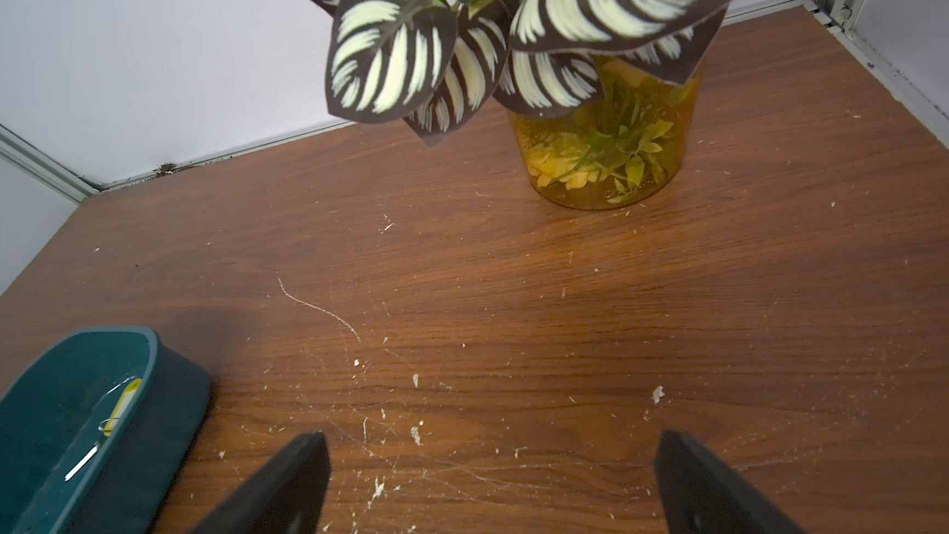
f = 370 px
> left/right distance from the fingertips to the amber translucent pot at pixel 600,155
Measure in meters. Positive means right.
0.085
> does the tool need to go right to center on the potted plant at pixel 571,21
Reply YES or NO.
YES
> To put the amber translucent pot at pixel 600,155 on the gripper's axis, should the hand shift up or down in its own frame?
up
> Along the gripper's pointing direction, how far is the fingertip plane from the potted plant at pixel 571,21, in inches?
2.4
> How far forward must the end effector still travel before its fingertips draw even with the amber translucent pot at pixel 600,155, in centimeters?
21.4
